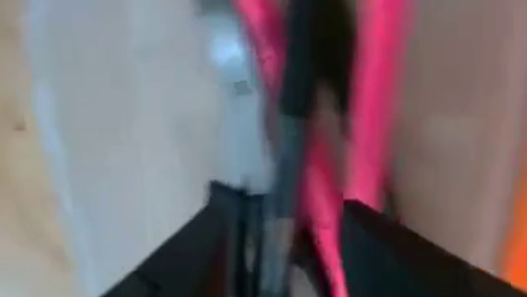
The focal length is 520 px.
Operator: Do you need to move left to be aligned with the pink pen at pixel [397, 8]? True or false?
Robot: False
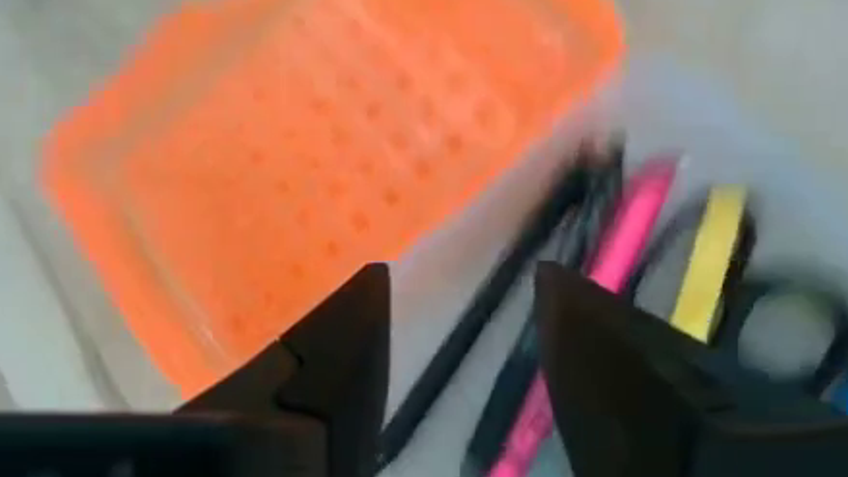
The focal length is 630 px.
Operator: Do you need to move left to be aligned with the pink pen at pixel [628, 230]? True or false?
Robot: False
